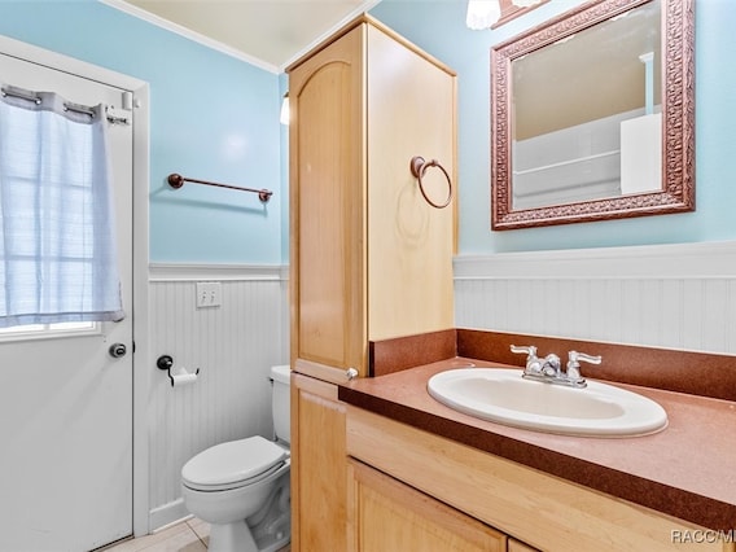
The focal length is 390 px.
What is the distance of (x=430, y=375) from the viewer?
3.85 feet

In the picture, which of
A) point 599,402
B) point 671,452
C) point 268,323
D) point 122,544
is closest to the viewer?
point 671,452

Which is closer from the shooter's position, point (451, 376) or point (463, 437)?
point (463, 437)

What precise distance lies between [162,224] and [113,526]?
133cm

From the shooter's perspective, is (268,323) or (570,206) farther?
(268,323)

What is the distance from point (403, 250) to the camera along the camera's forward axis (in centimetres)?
124

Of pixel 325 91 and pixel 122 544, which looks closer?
pixel 325 91

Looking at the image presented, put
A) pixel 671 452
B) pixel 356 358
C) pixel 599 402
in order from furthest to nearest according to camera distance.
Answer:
pixel 356 358 > pixel 599 402 > pixel 671 452

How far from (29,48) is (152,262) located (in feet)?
2.98

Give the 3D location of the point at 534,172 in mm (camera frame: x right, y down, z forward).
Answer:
(530, -330, 1264)

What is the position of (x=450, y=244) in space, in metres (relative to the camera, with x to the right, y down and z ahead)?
(0.30, -0.12, 1.43)

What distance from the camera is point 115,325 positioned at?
1.63m

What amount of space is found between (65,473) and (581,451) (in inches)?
72.6

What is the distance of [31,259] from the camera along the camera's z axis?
4.53ft

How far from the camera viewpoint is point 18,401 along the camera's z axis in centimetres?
140

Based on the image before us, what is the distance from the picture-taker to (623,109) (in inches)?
43.2

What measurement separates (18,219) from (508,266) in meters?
1.75

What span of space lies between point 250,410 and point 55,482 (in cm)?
86

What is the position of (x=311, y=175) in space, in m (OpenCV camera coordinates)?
(-0.20, -0.34, 1.32)

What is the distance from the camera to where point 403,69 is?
1.25 meters

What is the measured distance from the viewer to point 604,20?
1127 millimetres

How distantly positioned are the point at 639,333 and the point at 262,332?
1722mm

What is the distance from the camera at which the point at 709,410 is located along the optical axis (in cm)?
88
